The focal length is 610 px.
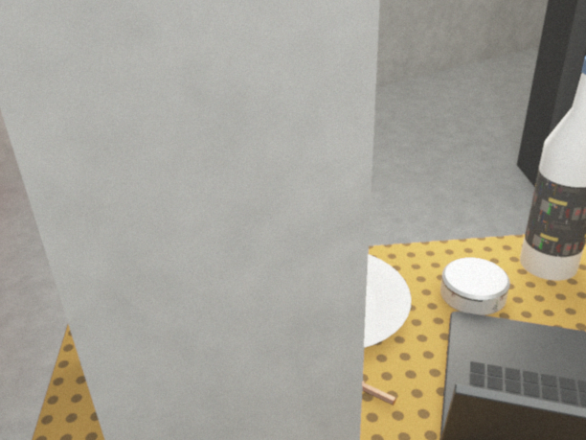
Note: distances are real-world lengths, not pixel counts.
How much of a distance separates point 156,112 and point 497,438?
0.440 metres

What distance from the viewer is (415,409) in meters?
0.700

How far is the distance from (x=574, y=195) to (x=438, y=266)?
20.5 centimetres

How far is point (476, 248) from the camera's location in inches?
37.14

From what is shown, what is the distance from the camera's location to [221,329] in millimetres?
380

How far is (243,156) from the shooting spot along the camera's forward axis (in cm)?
32.3

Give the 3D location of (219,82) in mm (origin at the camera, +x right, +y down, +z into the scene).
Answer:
(-36, -67, 297)

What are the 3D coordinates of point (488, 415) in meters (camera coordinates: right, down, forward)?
(0.158, 0.158, 0.512)

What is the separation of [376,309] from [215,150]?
0.560 metres

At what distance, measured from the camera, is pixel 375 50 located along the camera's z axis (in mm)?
323

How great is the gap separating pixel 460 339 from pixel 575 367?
128 millimetres

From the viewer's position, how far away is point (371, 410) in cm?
70.0

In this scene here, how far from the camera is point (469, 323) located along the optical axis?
795 mm

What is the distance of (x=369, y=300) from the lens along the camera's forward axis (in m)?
0.847

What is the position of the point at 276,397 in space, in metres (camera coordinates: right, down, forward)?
(-0.012, 0.125, 0.434)

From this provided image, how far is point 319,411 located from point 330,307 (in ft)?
0.330

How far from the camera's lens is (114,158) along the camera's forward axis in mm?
294
